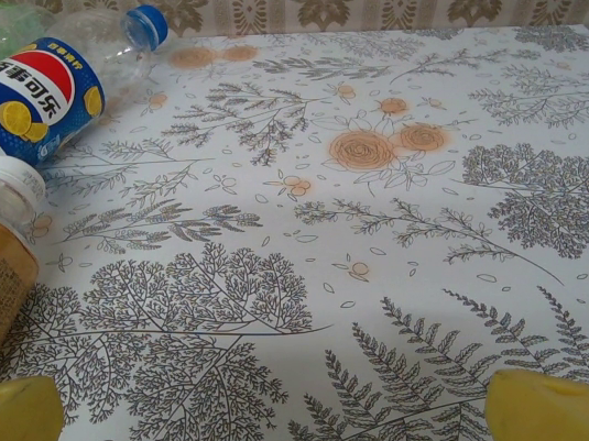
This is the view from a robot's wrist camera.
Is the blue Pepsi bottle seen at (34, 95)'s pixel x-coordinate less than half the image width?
Yes
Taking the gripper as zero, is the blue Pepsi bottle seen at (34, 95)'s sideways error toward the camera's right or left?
Left
